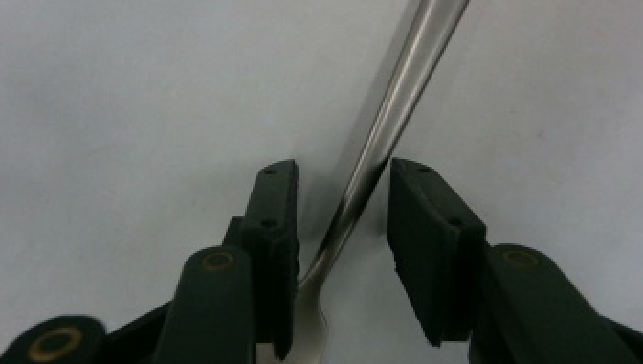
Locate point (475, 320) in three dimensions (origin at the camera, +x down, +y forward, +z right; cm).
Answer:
(2.4, 7.2, 2.6)

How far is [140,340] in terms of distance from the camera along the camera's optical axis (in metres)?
0.06

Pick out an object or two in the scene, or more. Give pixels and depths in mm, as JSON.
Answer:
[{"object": "fork", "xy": [402, 79], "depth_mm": 109}]

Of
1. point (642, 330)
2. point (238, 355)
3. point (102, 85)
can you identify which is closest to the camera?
point (238, 355)

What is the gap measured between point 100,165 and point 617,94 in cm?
14.0

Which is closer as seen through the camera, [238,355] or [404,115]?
[238,355]

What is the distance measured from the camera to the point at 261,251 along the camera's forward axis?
0.07 meters

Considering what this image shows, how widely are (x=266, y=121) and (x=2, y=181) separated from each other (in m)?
0.07

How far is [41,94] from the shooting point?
4.05 inches

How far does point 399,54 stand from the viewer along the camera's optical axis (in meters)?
0.11

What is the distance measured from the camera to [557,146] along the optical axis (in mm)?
115

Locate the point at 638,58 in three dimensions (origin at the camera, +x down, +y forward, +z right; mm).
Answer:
(-34, 114, 86)

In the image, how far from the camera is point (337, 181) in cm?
11.2

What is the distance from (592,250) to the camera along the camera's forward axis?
0.393 ft

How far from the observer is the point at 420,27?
0.353 feet

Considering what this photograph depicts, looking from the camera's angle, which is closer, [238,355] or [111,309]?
[238,355]

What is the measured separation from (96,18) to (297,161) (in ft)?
0.21

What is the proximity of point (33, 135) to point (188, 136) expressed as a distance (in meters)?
0.04
